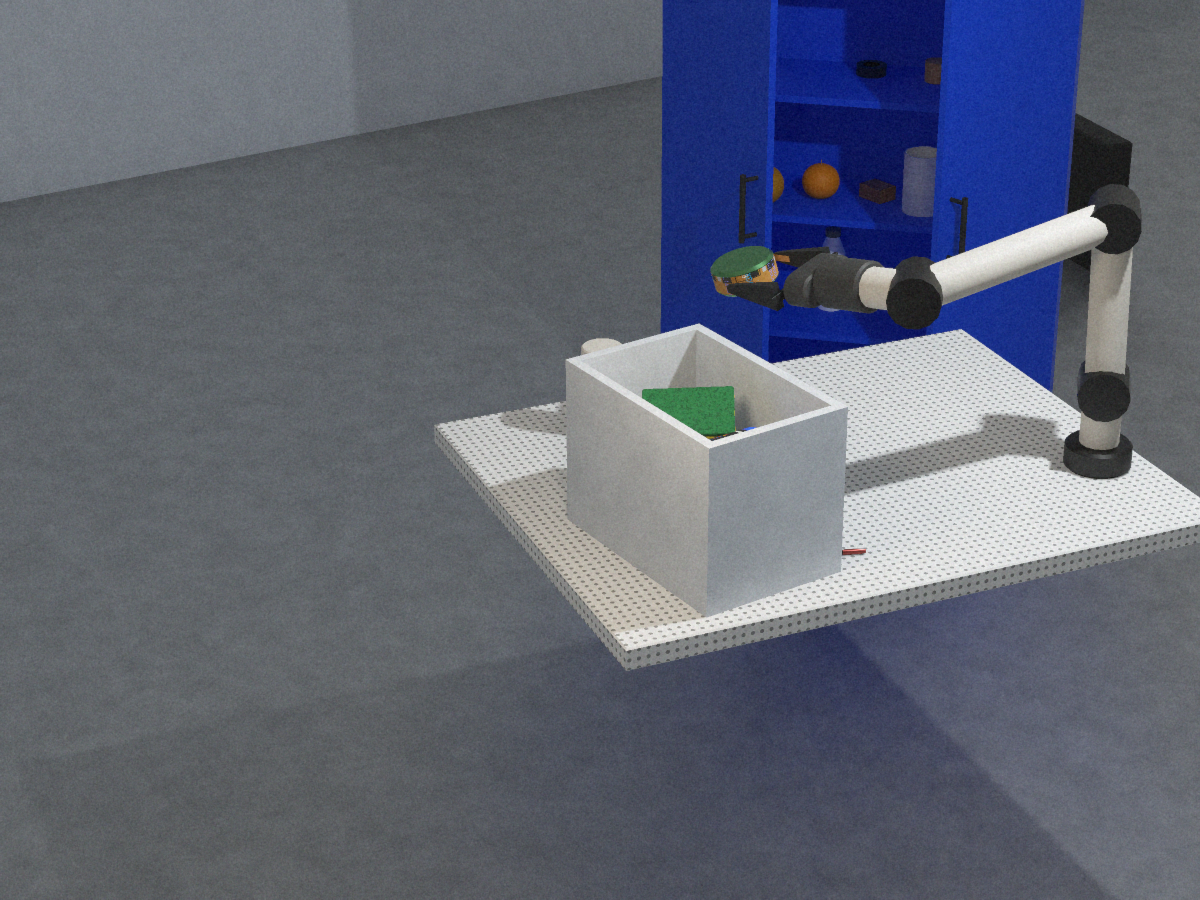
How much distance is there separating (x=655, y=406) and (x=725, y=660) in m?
1.21

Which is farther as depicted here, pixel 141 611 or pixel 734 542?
pixel 141 611

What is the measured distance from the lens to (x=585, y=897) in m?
3.56

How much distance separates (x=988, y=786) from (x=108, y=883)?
132.6cm

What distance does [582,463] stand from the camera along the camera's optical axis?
10.059 ft

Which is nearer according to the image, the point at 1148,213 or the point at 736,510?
the point at 736,510

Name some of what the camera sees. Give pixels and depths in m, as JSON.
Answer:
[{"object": "can", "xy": [744, 267], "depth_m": 3.209}]

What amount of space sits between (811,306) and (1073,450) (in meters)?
0.41

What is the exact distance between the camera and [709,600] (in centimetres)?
290.1

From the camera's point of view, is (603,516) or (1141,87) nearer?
(603,516)

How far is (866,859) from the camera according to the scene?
363.6 centimetres

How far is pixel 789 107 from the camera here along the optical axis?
4817 millimetres

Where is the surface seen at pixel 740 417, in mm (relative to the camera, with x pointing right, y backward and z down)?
(174, -3085, -40)

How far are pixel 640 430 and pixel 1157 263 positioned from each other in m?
3.10

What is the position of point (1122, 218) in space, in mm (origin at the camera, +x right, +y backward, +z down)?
(646, -3075, -286)

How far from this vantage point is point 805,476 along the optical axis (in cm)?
291.4

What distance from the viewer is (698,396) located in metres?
3.02

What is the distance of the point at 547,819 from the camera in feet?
12.24
